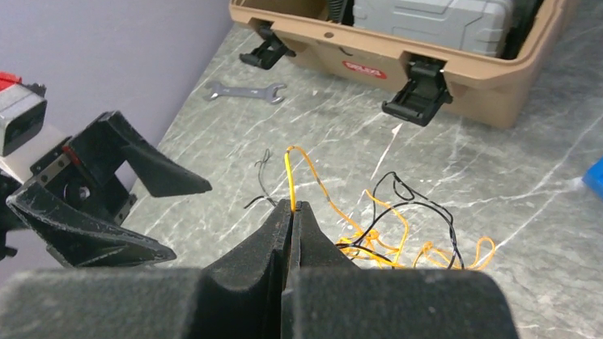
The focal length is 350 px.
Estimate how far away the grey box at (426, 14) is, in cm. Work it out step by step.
True size: about 19.8 cm
Endpoints: (355, 2), (509, 28)
Size in the image = sqrt((509 - 355)^2 + (28 - 2)^2) = 156 px
Distance = focal length * true size / size in the image = 350 * 19.8 / 156 = 44.4 cm
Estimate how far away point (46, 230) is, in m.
0.27
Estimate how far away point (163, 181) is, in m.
0.37
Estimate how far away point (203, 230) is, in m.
0.65
